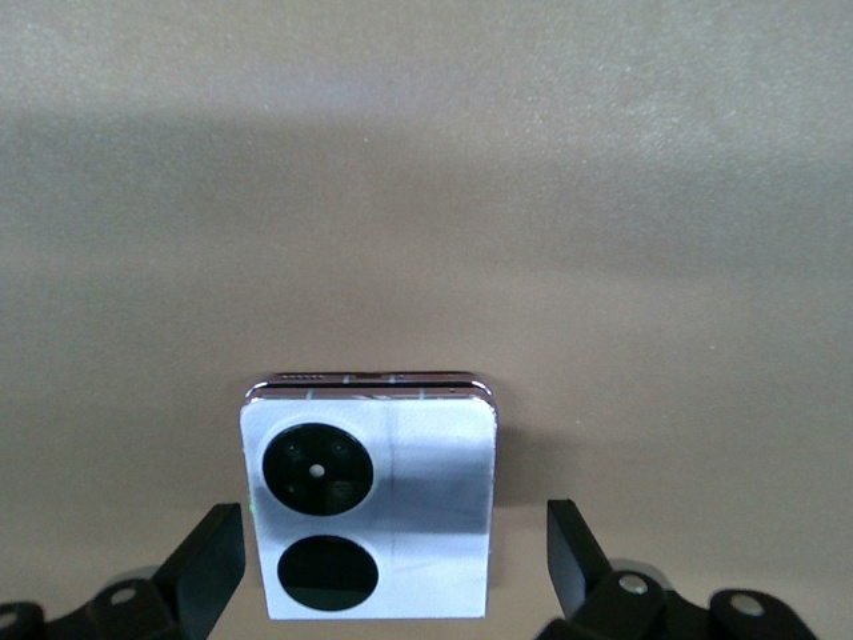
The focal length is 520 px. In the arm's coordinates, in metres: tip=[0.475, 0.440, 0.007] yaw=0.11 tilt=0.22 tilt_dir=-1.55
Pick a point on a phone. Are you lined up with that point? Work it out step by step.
Phone: pixel (371, 466)
Going straight down, the gripper lands at: (395, 509)
Error right in the image ≈ -0.005 m
Error up in the image ≈ 0.025 m
Image right, in the arm's axes = (cos(yaw), sin(yaw)) = (cos(0.11), sin(0.11)) = (0.994, 0.110)
Image up, in the arm's axes = (-sin(yaw), cos(yaw)) = (-0.110, 0.994)
Move = error right × image right + error up × image up = -0.005 × (0.994, 0.110) + 0.025 × (-0.110, 0.994) = (-0.008, 0.024) m
New position = tip + move = (0.475, 0.440) + (-0.008, 0.024) = (0.467, 0.464) m
Distance to move = √((-0.008)² + 0.024²) = 0.025 m
Lined up (within 0.02 m)? 0.025 ≥ 0.02, so no
